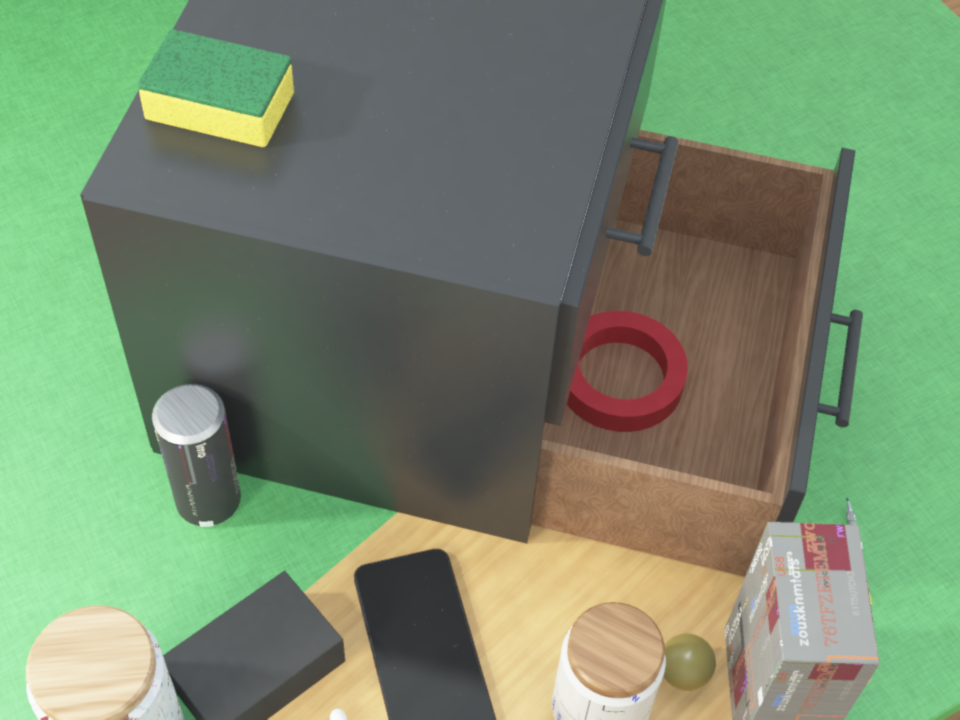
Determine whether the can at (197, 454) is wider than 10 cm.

no

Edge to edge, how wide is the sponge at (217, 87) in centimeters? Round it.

I'd say 6 cm.

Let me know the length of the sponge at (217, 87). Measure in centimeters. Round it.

10 cm, roughly.

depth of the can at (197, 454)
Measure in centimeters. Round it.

108 cm from the camera.

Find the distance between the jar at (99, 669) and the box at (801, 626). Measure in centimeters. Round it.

That's roughly 46 cm.

